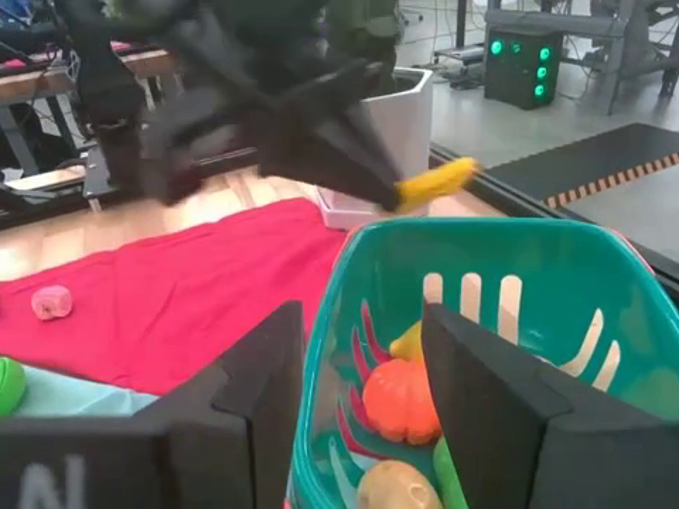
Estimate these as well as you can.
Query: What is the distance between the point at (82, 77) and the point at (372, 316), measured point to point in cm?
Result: 44.9 centimeters
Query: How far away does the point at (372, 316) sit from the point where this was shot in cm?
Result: 31.2 centimeters
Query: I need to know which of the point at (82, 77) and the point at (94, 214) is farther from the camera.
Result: The point at (94, 214)
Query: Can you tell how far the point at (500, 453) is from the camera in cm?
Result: 7.5 centimeters
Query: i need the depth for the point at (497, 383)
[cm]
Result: 7.4 centimeters
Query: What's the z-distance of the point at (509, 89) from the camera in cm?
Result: 334.8 centimeters
